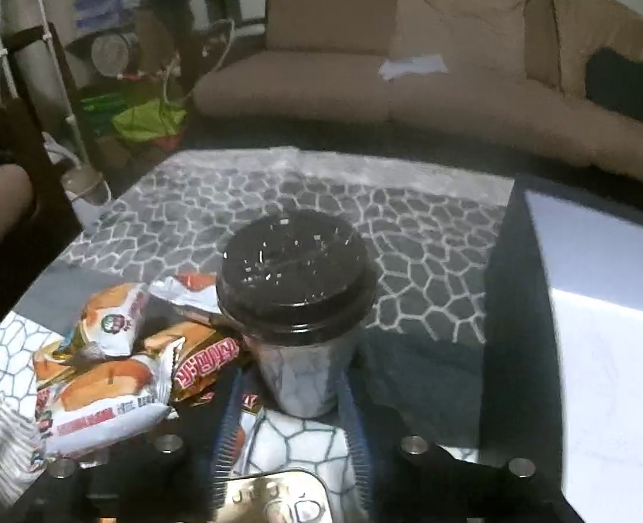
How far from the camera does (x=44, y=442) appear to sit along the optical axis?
138 millimetres

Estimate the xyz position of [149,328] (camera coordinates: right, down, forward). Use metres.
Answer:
(-0.122, 0.048, 0.237)

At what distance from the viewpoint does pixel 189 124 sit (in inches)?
44.50

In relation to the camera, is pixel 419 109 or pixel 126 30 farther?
pixel 126 30

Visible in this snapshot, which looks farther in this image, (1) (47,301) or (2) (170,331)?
(1) (47,301)

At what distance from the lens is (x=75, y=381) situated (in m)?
0.175

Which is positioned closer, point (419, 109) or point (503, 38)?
point (419, 109)

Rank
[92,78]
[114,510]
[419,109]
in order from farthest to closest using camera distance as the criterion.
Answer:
[92,78], [419,109], [114,510]

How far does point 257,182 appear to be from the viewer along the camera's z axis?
19.28 inches

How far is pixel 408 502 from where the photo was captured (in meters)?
0.062

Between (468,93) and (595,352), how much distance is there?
0.823 metres

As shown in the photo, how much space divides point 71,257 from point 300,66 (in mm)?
996

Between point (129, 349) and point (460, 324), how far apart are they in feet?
0.869

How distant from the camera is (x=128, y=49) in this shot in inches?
49.81

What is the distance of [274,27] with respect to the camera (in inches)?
51.68

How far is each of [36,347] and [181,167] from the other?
36.2cm

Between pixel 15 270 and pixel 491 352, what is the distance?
978mm

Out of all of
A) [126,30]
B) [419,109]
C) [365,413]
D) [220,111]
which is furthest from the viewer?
[126,30]

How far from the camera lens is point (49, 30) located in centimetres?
76.1

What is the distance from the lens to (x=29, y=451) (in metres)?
0.199

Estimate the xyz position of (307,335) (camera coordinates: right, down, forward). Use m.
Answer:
(-0.006, 0.032, 0.157)

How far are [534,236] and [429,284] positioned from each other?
14.3cm

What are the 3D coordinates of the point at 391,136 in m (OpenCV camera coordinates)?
(0.198, -0.346, 0.954)
